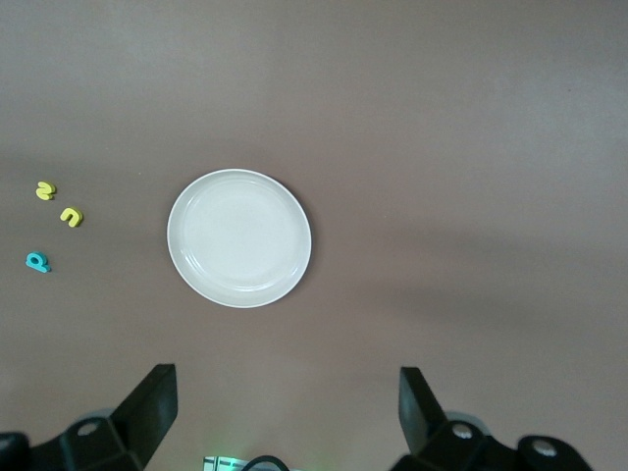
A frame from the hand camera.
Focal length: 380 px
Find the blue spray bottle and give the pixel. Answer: I can't find the blue spray bottle in this picture.
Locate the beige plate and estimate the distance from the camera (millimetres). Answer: column 237, row 238, 539 mm
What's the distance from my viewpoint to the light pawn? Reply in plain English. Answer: This image doesn't seem to have a light pawn in it.
